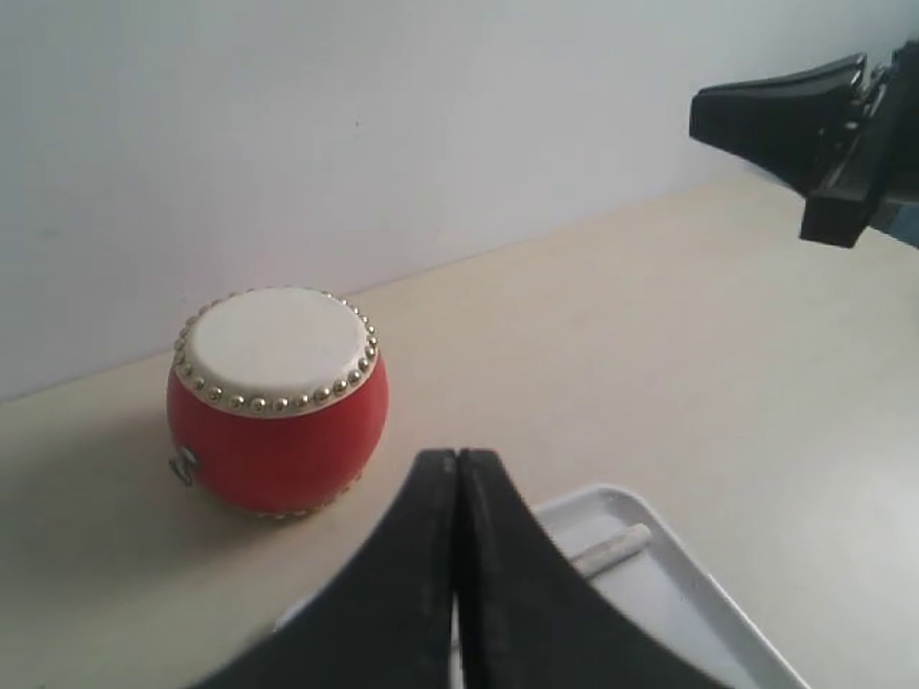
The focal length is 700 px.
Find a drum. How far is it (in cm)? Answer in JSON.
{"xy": [276, 398], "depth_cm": 40.5}
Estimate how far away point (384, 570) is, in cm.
7.9
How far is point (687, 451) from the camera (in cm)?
54.9
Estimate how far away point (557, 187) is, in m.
0.784
